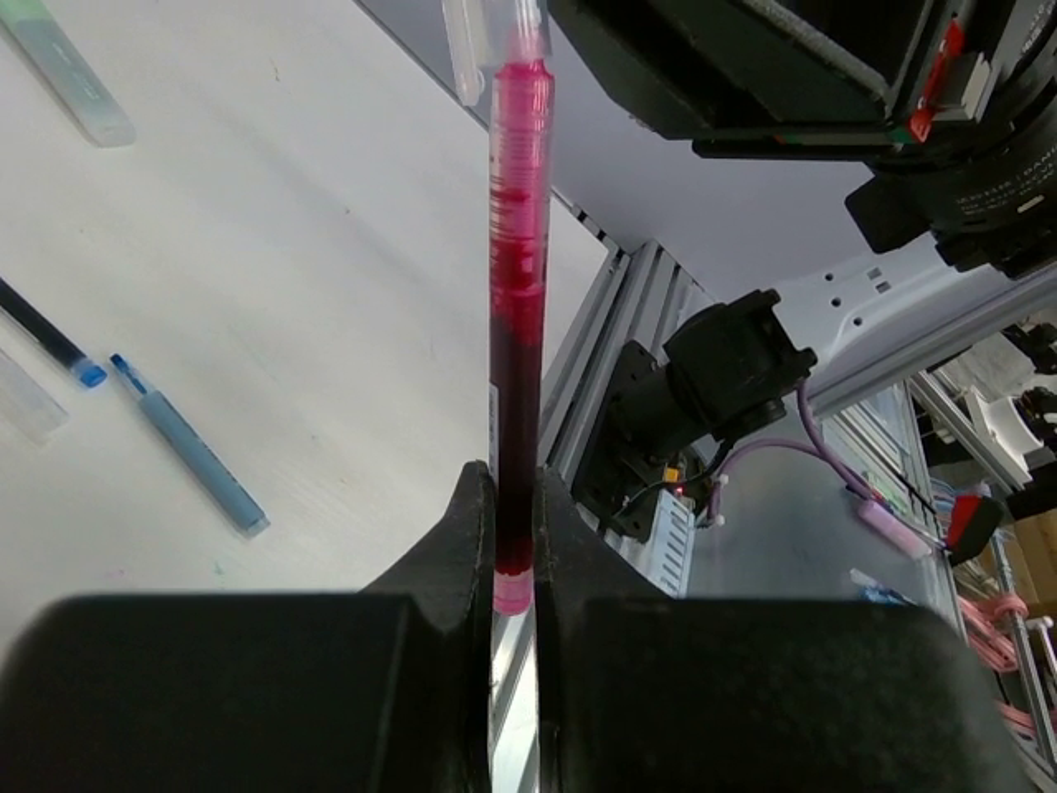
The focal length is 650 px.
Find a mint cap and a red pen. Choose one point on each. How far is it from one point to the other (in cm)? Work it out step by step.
Mint cap: pixel (68, 81), depth ≈ 34.1 cm
Red pen: pixel (514, 283), depth ≈ 10.3 cm
Difference in the image plane ≈ 28.8 cm
Depth difference = 34.1 - 10.3 = 23.8 cm
Total distance = √(difference in the image plane² + depth difference²) = √(28.8² + 23.8²) = 37.4 cm
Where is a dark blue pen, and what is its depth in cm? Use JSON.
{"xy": [42, 331], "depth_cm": 27.7}
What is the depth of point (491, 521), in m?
0.114
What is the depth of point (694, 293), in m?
0.747
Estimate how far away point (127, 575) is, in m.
0.257
